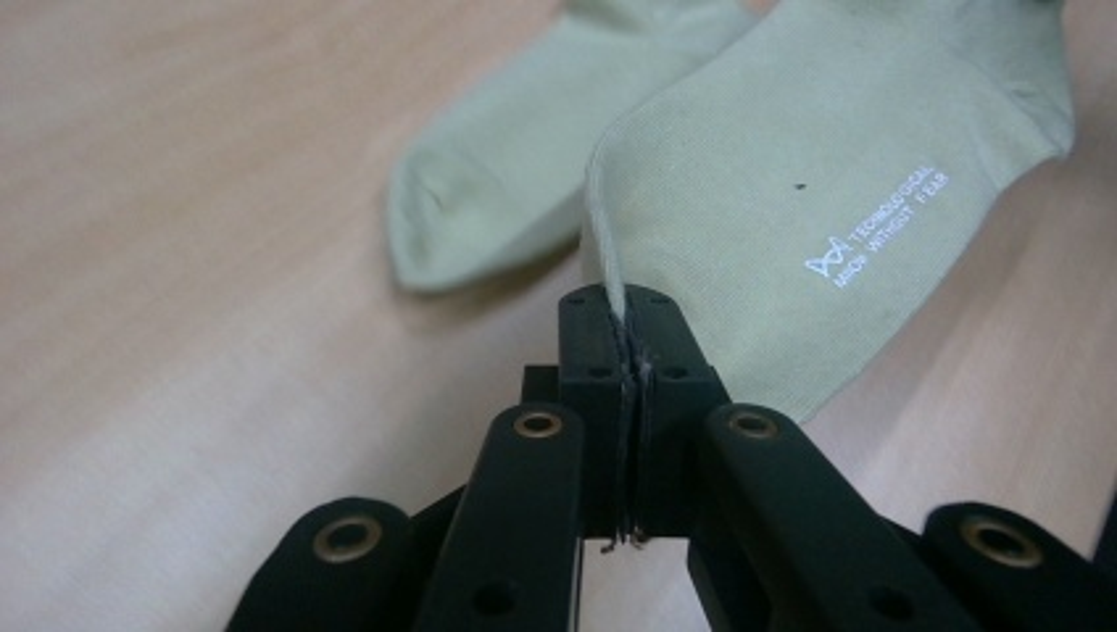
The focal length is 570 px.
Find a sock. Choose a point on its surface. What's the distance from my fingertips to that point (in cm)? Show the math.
Where the fingertips would meet: pixel (607, 354), depth ~ 11.4 cm
Sock: pixel (817, 169), depth ~ 13.1 cm
Forward = object depth - fingertip depth = 13.1 - 11.4 = 1.7 cm
Right of the fingertips ~ 5.0 cm
Down from the fingertips ~ -4.1 cm
Distance = sqrt(forward**2 + right**2 + down**2) = sqrt(1.7**2 + 5.0**2 + (-4.1)**2) = 6.7 cm
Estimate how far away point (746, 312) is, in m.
0.108
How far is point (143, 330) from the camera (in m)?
0.168
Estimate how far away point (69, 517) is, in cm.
14.5
